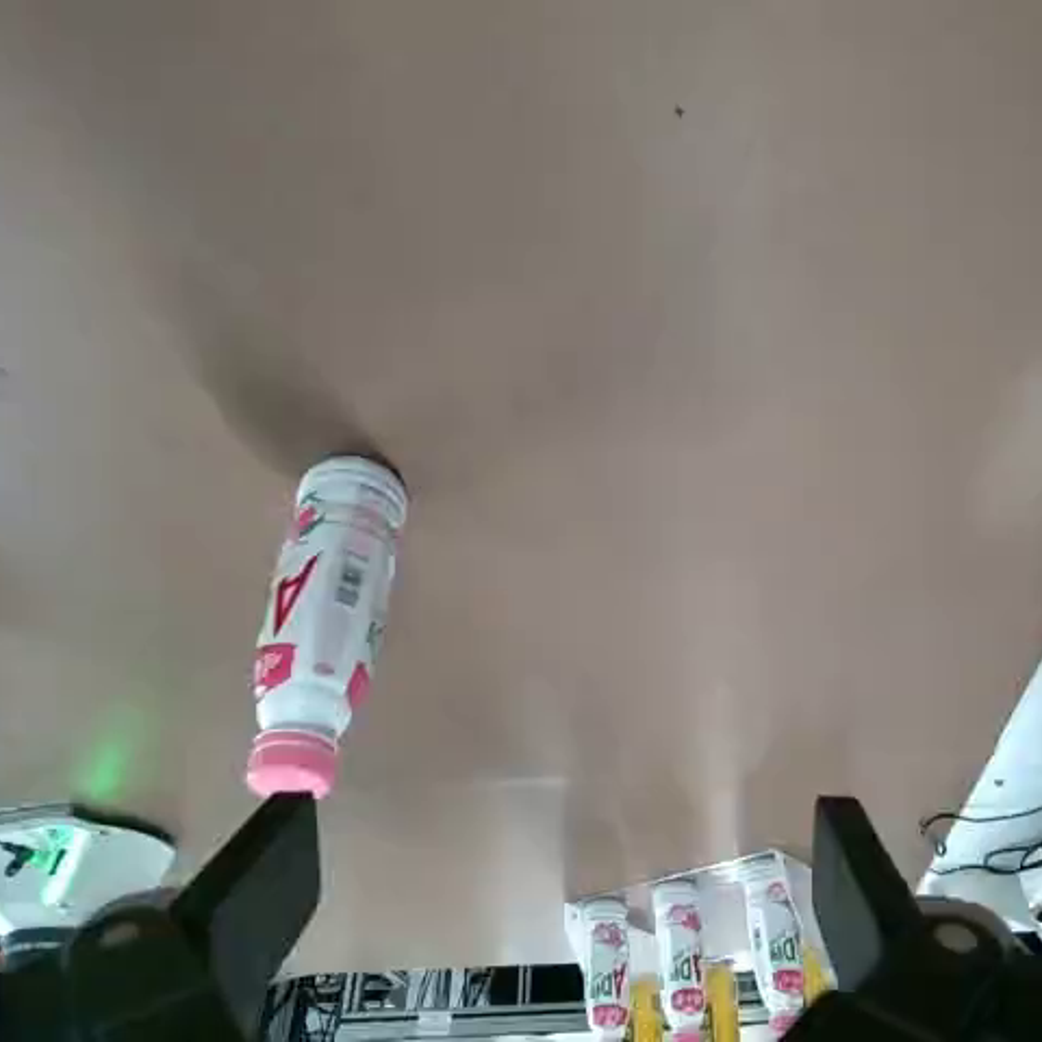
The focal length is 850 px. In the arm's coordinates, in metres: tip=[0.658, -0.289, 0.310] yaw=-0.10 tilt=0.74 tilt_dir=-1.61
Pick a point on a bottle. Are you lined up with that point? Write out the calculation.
Bottle: at (331, 591)
Spot straight below the gripper: (565, 96)
Error right in the image ~ -0.139 m
Error up in the image ~ -0.211 m
Image right, in the arm's axes = (cos(yaw), sin(yaw)) = (cos(-0.10), sin(-0.10)) = (0.995, -0.100)
Image up, in the arm's axes = (-sin(yaw), cos(yaw)) = (0.100, 0.995)
Move = error right * image right + error up * image up = -0.139 * (0.995, -0.100) + (-0.211) * (0.100, 0.995) = (-0.159, -0.196) m
New position = tip + move = (0.658, -0.289) + (-0.159, -0.196) = (0.499, -0.485) m
Length of the move = sqrt((-0.159)**2 + (-0.196)**2) = 0.252 m
Lined up (within 0.02 m)? 0.252 >= 0.02, so no
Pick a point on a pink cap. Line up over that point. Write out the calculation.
Pink cap: at (291, 760)
Spot straight below the gripper: (565, 96)
Error right in the image ~ -0.145 m
Error up in the image ~ -0.225 m
Image right, in the arm's axes = (cos(yaw), sin(yaw)) = (cos(-0.10), sin(-0.10)) = (0.995, -0.100)
Image up, in the arm's axes = (-sin(yaw), cos(yaw)) = (0.100, 0.995)
Move = error right * image right + error up * image up = -0.145 * (0.995, -0.100) + (-0.225) * (0.100, 0.995) = (-0.167, -0.209) m
New position = tip + move = (0.658, -0.289) + (-0.167, -0.209) = (0.491, -0.498) m
Length of the move = sqrt((-0.167)**2 + (-0.209)**2) = 0.268 m
Lined up before the move (within 0.02 m)? 0.268 >= 0.02, so no
